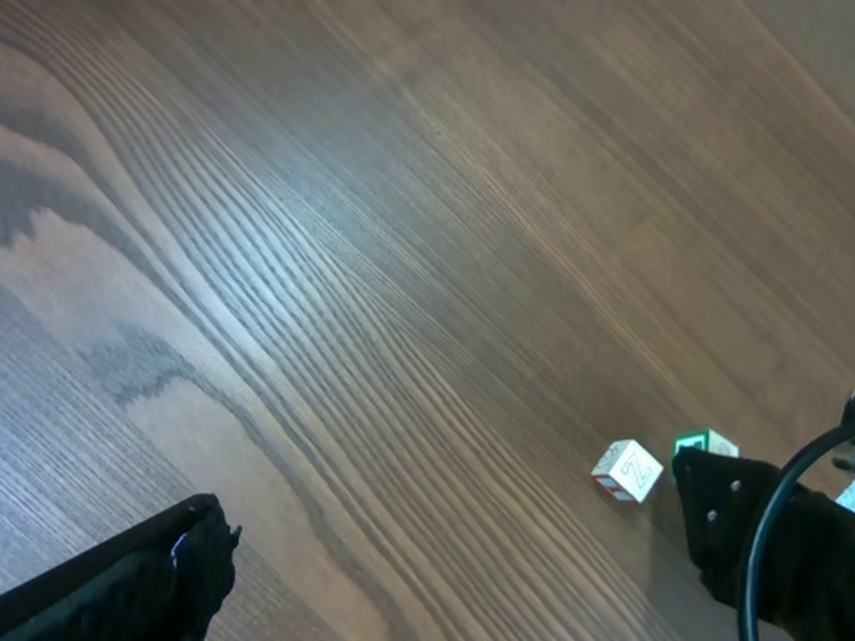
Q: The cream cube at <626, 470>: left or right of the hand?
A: Right, I think.
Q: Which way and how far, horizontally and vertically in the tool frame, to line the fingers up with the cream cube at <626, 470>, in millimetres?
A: The gripper should go 75 millimetres to the right and 181 millimetres down.
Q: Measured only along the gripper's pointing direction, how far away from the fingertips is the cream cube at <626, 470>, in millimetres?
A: 225 millimetres in the pointing direction.
